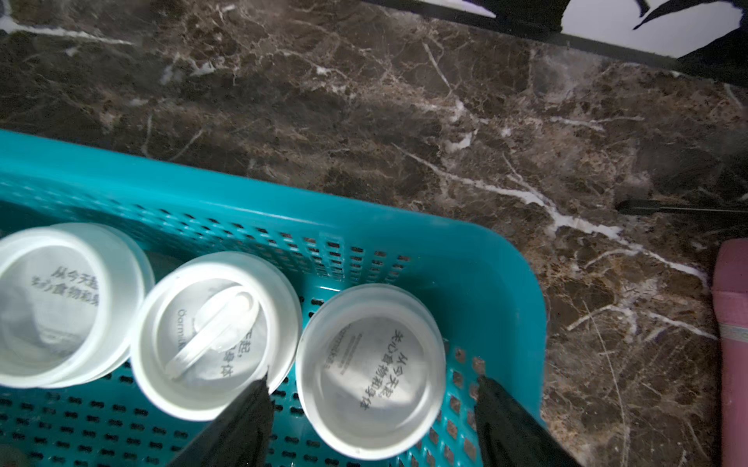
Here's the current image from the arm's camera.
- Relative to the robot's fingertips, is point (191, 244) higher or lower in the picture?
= higher
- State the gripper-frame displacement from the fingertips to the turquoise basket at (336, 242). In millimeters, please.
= left by 15; up by 37; forward by 38
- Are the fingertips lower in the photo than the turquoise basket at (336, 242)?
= yes
